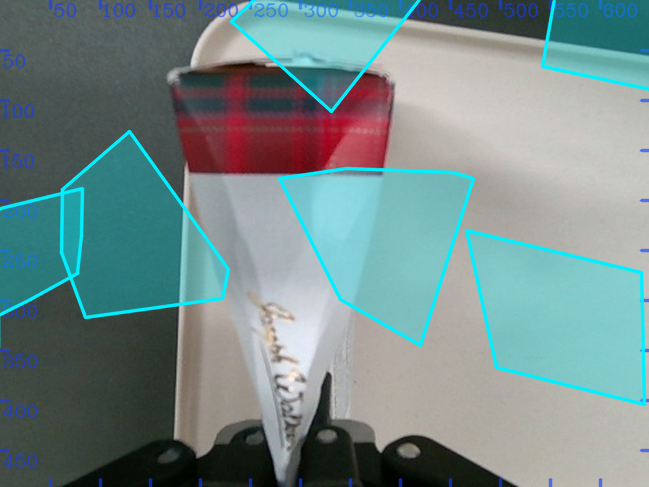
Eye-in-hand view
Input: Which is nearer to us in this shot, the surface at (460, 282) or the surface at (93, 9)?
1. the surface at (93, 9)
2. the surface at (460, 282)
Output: 1. the surface at (93, 9)
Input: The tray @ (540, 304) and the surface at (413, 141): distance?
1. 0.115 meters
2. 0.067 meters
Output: 1. 0.115 meters
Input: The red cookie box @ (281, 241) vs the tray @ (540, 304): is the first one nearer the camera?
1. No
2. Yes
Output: 2. Yes
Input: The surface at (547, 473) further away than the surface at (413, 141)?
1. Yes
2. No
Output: 1. Yes
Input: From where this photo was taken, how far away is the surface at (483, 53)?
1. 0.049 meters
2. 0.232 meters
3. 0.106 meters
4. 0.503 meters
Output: 2. 0.232 meters
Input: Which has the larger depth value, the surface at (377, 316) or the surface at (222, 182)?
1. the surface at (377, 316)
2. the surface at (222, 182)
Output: 1. the surface at (377, 316)
